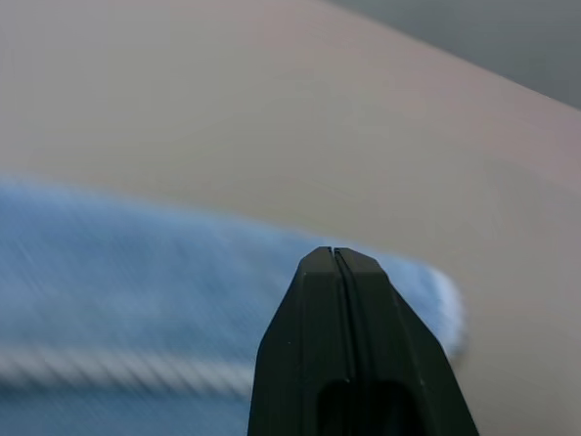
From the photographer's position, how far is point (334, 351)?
6.0 centimetres

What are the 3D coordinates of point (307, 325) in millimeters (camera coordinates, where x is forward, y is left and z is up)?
(64, -3, -18)

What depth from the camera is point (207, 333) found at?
13.9 cm

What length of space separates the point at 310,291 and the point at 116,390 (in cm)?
9.0

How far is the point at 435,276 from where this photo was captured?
0.181m

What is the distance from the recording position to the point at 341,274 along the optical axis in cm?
7.6

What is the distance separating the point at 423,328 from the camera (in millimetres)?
68

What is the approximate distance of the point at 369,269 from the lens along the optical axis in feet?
0.251

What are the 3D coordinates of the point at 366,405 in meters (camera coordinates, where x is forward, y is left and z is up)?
(0.060, -0.012, -0.029)

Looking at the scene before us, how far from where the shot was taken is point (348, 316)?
0.068 metres

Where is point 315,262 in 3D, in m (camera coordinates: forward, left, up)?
(0.081, -0.005, -0.009)

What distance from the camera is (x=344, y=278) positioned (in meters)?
0.074

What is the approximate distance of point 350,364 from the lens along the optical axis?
0.060 m
